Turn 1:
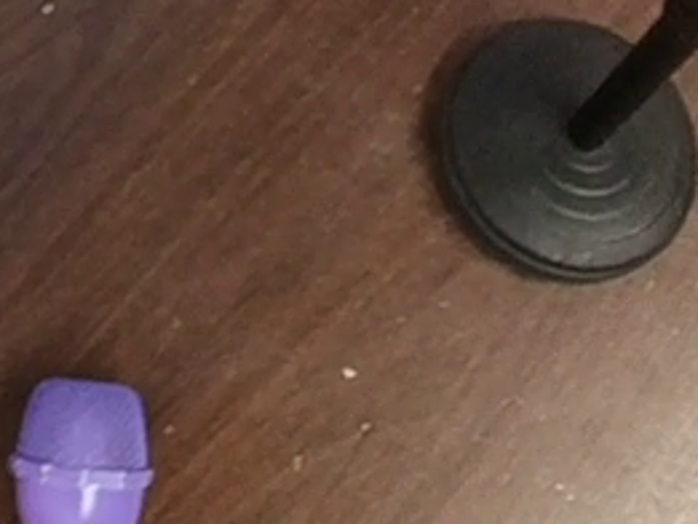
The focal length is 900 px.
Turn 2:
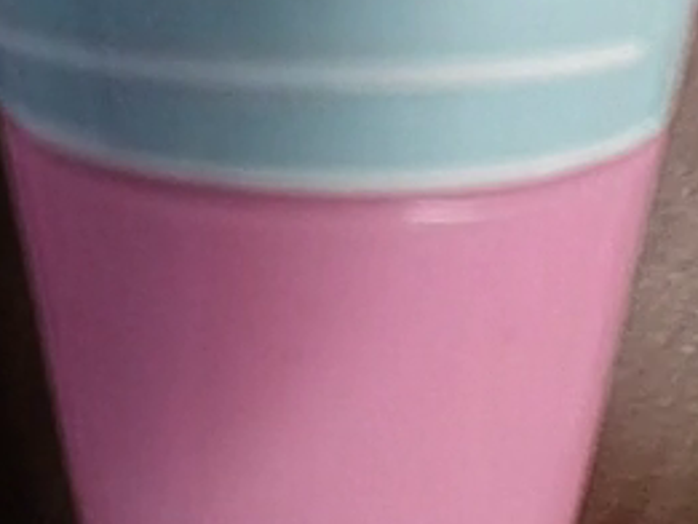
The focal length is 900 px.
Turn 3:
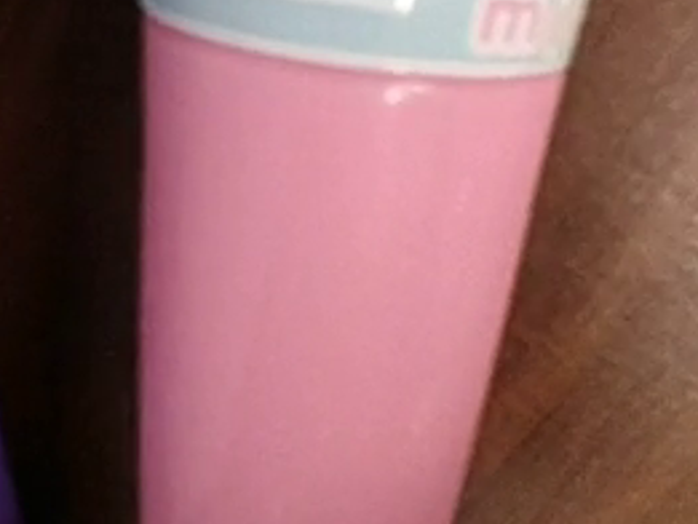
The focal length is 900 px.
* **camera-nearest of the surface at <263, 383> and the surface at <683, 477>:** surface at <263, 383>
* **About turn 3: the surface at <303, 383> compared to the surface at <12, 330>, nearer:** surface at <303, 383>
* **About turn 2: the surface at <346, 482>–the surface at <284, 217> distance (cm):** 1.7
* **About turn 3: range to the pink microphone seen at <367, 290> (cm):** 6.5
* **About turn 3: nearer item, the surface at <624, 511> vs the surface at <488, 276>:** surface at <488, 276>
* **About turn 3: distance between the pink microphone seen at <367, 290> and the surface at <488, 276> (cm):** 1.0
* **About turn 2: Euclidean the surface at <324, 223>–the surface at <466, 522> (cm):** 2.3
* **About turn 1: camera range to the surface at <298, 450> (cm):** 33.5
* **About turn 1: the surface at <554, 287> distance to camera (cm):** 35.5
